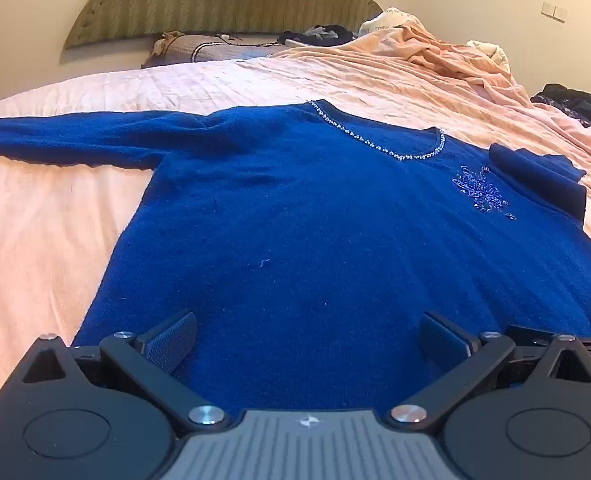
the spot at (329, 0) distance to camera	1642 millimetres
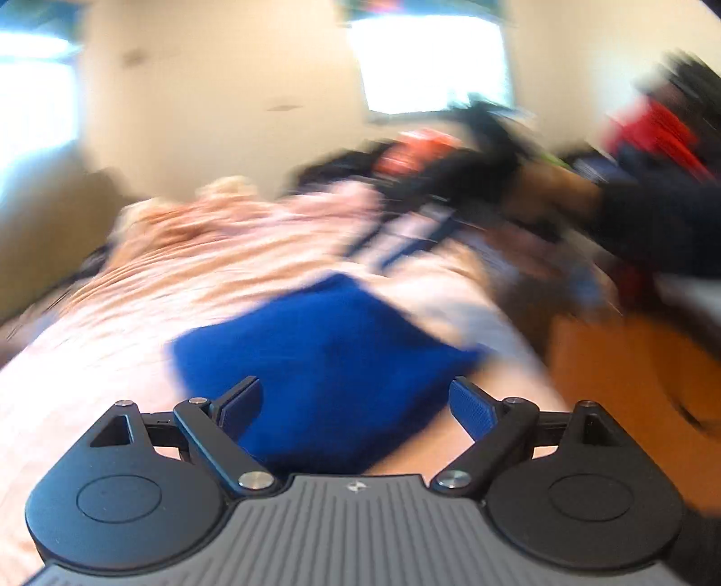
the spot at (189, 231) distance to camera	973 millimetres
